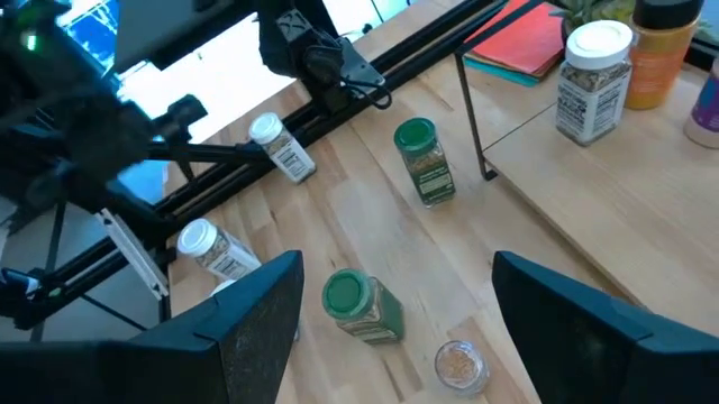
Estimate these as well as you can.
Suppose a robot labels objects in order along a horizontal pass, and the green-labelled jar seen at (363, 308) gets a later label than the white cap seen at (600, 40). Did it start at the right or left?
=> Right.
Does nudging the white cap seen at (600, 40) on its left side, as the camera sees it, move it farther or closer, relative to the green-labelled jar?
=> Farther.
